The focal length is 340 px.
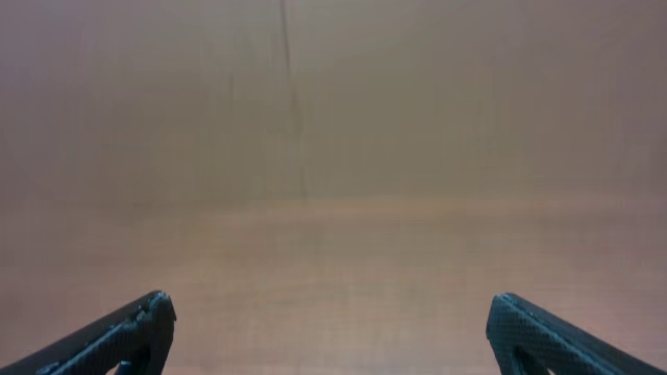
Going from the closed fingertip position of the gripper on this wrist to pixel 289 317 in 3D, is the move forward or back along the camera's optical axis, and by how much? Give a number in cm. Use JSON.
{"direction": "forward", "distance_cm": 29.2}

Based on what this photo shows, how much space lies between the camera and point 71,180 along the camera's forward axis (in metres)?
0.671

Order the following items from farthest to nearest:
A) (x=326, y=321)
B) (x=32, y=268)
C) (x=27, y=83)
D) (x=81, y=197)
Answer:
(x=81, y=197)
(x=27, y=83)
(x=32, y=268)
(x=326, y=321)

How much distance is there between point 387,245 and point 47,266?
21.60 inches

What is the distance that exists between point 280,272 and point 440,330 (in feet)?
0.729

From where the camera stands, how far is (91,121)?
24.33 inches

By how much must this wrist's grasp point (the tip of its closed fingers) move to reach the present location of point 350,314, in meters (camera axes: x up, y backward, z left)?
(-0.110, -0.289, -0.023)

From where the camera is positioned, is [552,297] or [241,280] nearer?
[552,297]

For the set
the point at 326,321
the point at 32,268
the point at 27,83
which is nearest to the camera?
the point at 326,321

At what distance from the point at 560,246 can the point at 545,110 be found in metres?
0.229

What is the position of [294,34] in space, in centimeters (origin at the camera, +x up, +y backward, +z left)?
(24.2, -53.9, 5.8)

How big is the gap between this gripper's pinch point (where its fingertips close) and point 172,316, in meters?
0.046

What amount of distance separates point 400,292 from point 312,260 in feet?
0.459

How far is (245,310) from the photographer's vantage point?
403mm

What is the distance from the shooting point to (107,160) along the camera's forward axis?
2.121ft

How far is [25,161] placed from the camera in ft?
2.172

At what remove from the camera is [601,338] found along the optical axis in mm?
321

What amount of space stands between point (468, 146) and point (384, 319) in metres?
0.354

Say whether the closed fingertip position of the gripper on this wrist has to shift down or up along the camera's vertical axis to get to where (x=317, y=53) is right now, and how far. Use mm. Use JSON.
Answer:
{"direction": "up", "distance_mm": 250}

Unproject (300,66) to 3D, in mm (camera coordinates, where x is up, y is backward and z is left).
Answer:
(198, -556, 49)

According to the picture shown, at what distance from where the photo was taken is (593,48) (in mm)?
514

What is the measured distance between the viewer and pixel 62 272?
20.46 inches

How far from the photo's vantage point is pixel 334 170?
24.45 inches

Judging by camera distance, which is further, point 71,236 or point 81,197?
point 81,197

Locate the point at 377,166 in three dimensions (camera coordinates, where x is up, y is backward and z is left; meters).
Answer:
(0.036, -0.612, -0.085)

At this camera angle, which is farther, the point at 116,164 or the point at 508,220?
the point at 116,164

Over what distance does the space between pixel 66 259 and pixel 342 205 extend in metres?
0.478
